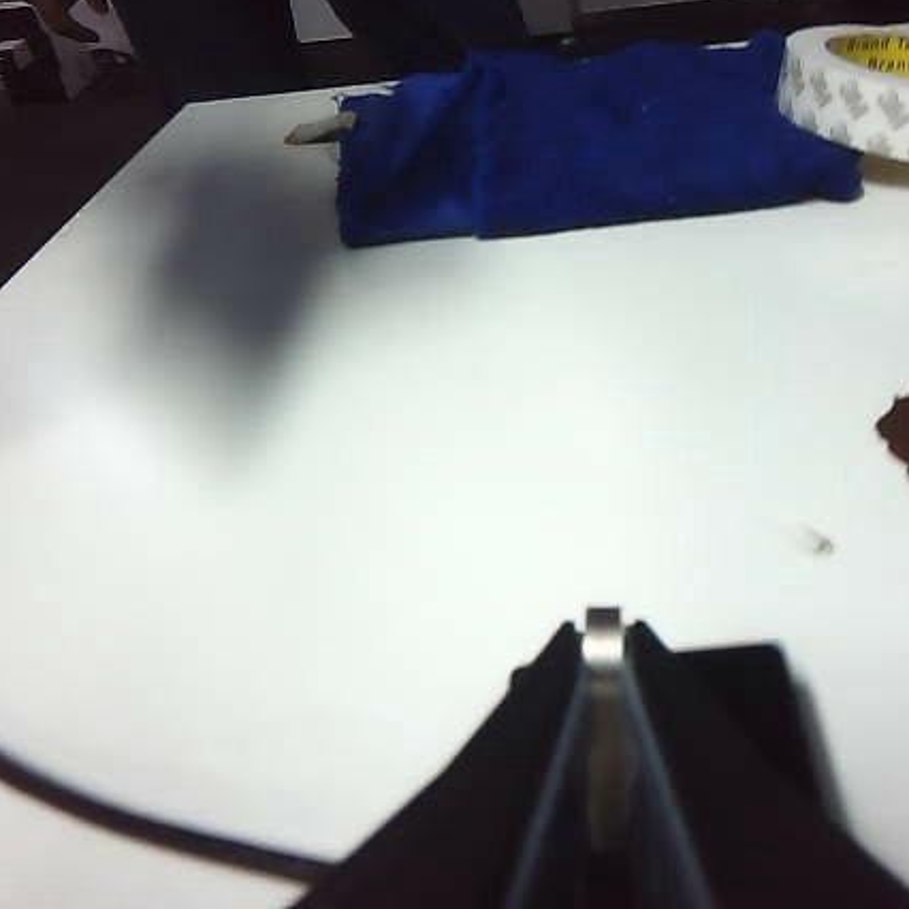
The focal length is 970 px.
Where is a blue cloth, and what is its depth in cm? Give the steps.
Pixel: (523, 141)
Opposite edges: (342, 156), (787, 119)
Span in the image = √((787 - 342)² + (156 - 119)²) = 447 px
Physical span ≈ 20.5 cm
Distance from the camera = focal length × physical span / span in the image = 970 × 20.5 / 447 = 44.5 cm
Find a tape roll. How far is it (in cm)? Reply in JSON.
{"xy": [888, 92], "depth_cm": 35.7}
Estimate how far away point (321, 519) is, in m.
0.25
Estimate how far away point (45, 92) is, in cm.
369.0
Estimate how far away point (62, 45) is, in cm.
365.9
